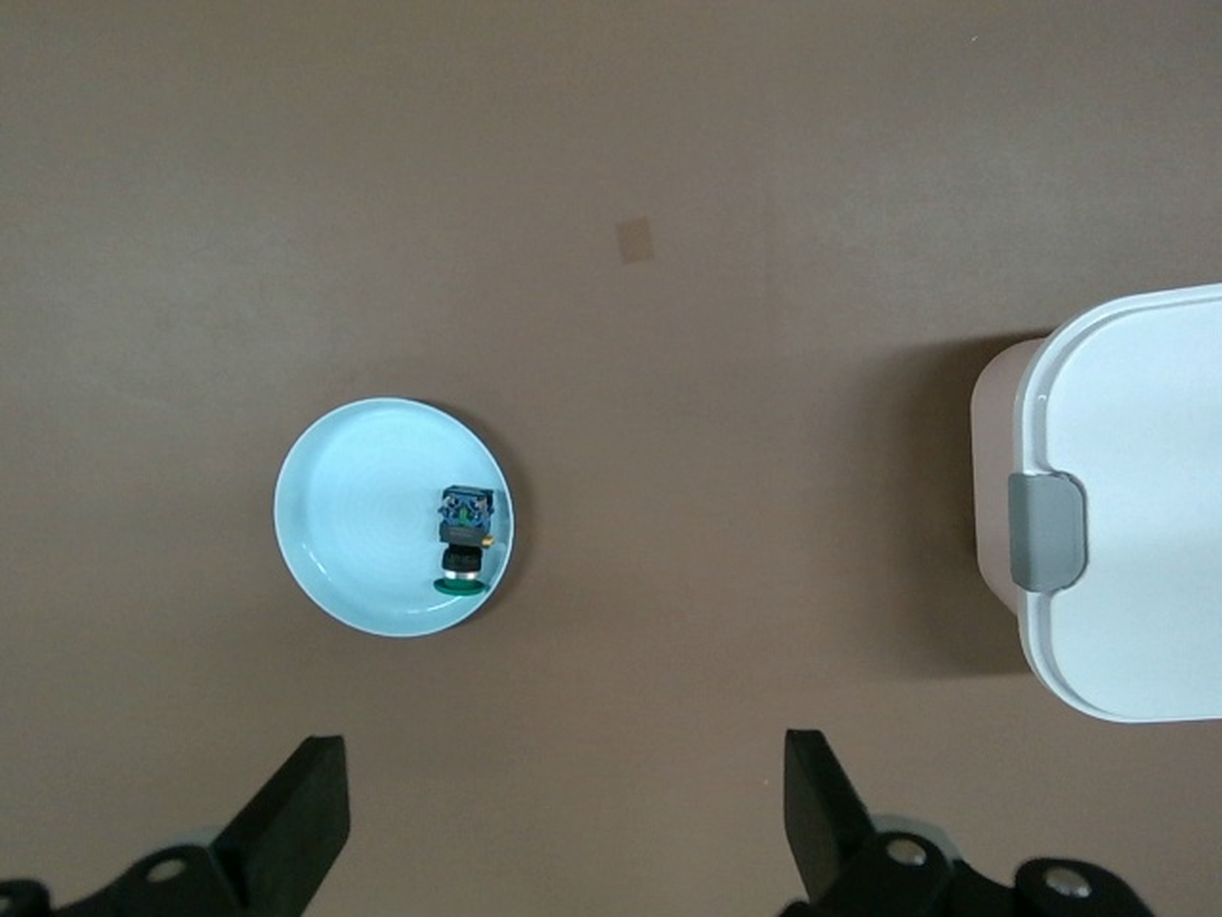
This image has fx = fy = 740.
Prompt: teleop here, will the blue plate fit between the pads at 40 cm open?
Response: Yes.

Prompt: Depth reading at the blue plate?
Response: In this image, the depth of the blue plate is roughly 56.9 cm.

